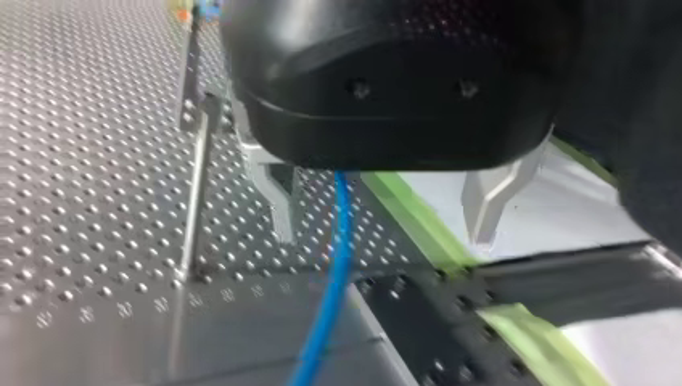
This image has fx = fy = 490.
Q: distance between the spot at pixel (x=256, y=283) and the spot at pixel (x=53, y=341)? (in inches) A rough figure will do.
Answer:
I get 5 in.
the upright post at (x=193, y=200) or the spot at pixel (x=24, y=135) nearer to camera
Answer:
The nearer one is the upright post at (x=193, y=200).
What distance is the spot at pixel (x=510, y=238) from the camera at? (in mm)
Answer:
Approximately 482 mm.
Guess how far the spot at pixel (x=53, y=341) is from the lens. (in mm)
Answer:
About 253 mm.
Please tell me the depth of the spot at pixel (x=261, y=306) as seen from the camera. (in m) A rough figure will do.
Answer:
Maybe 0.31 m.
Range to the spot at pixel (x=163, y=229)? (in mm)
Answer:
The camera is 347 mm from the spot at pixel (x=163, y=229).
